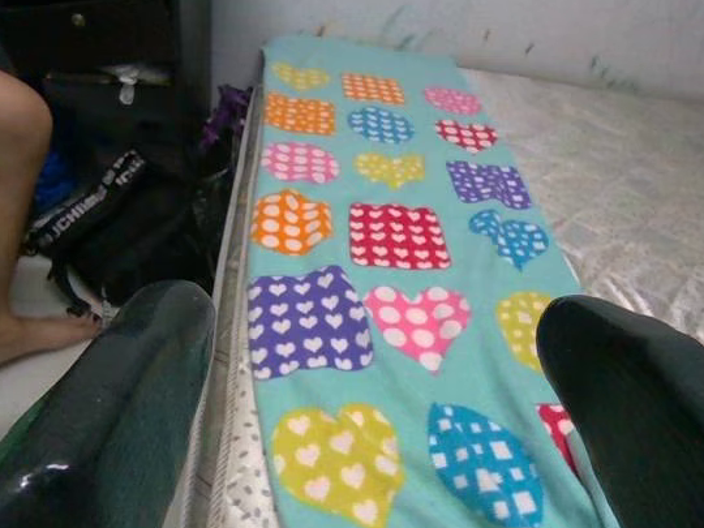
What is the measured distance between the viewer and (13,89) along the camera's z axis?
0.711m

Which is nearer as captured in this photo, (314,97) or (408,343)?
(408,343)

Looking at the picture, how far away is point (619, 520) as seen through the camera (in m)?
0.078

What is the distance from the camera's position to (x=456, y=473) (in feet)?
1.475

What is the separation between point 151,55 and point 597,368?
3.399ft

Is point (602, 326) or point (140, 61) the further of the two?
point (140, 61)

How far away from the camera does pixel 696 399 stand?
0.064 metres

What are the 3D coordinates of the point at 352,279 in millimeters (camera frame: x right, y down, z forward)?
(1, 19, 652)

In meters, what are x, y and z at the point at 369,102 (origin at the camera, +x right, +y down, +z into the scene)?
(0.035, -0.323, 1.061)

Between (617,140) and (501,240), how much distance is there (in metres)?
0.601

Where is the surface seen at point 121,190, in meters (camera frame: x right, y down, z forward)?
(-0.460, -0.146, 1.053)

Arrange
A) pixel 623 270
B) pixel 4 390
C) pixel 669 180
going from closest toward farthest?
pixel 623 270 < pixel 4 390 < pixel 669 180

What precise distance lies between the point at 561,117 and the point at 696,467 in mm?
1288

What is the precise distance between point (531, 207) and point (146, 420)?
86.5cm

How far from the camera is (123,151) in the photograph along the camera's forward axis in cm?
109.4

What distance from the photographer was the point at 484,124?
1.090 m

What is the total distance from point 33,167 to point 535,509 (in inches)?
31.19

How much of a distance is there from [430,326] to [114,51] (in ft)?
2.504

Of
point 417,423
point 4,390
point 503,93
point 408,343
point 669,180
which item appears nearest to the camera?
point 417,423

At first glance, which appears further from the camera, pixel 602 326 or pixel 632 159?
pixel 632 159

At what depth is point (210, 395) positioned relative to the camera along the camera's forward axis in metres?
0.531

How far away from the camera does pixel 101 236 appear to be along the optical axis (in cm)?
106.4

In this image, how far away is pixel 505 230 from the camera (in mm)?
794
